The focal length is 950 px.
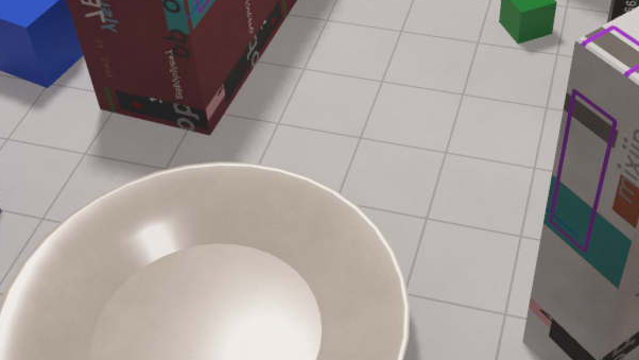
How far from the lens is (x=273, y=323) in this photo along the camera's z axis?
0.435 meters

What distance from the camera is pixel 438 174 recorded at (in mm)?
497

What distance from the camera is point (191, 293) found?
449mm

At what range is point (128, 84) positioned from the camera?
20.43 inches

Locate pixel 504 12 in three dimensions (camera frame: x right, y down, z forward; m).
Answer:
(0.112, -0.102, 0.568)

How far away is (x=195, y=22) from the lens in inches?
18.74

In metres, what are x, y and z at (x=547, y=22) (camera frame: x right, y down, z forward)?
(0.136, -0.094, 0.561)

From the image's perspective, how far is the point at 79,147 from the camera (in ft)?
1.726

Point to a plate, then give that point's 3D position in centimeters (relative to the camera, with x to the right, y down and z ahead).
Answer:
[203,308], at (-5.4, 6.0, 44.3)

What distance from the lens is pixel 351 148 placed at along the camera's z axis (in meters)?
0.513

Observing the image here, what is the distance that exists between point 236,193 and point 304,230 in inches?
1.62

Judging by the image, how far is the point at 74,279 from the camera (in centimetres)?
45.0

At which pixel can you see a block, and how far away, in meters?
(30, 31), 0.532 meters
